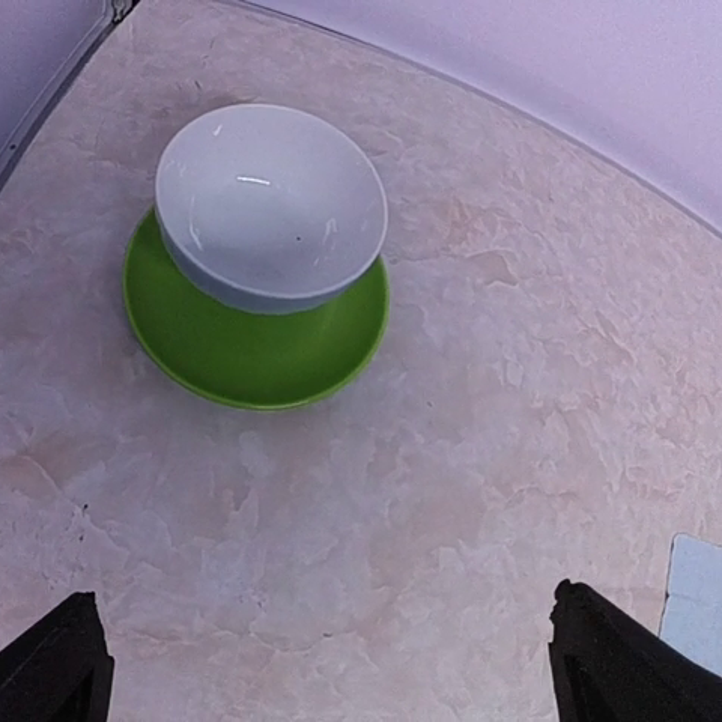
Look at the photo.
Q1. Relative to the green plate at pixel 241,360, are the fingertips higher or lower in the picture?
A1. lower

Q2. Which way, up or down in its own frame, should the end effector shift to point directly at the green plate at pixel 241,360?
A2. down

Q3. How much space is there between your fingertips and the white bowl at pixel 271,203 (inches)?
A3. approximately 9.6 inches

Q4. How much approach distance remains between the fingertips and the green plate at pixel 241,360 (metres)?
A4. approximately 0.193 metres

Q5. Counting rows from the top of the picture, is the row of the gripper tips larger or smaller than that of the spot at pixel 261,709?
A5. smaller

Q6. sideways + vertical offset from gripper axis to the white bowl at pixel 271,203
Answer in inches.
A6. left 1.1 inches, then up 1.5 inches

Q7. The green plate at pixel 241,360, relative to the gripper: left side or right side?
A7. left

